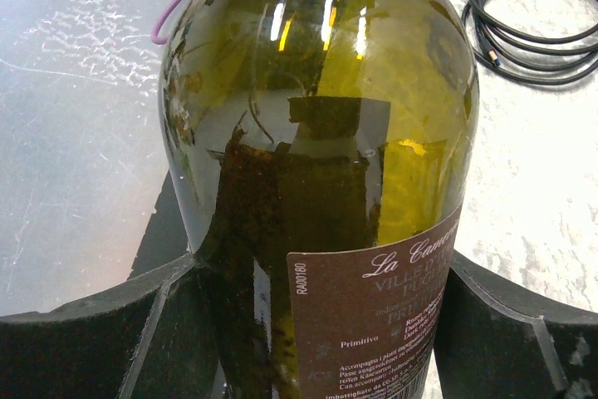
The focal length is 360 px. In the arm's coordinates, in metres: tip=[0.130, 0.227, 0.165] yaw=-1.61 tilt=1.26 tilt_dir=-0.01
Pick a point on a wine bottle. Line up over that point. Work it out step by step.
Wine bottle: at (317, 91)
Where the gripper would land: (328, 243)
Error right in the picture: about 0.011 m (measured in the arm's xy plane; from this camera angle, the point appears left of the landing spot)
Error up in the picture: about 0.001 m
Picture right, in the arm's axes = (cos(yaw), sin(yaw)) = (cos(-1.61), sin(-1.61)) = (-0.039, -0.999)
Picture up, in the arm's axes = (-sin(yaw), cos(yaw)) = (0.999, -0.039)
Move = error right * picture right + error up * picture up = 0.011 * (-0.039, -0.999) + 0.001 * (0.999, -0.039) = (0.001, -0.011) m
Goal = tip + move = (0.130, 0.227) + (0.001, -0.011) = (0.131, 0.216) m
Distance to move = sqrt(0.001^2 + (-0.011)^2) = 0.011 m
Lined up to begin with (within 0.02 m)? 0.011 < 0.02, so yes
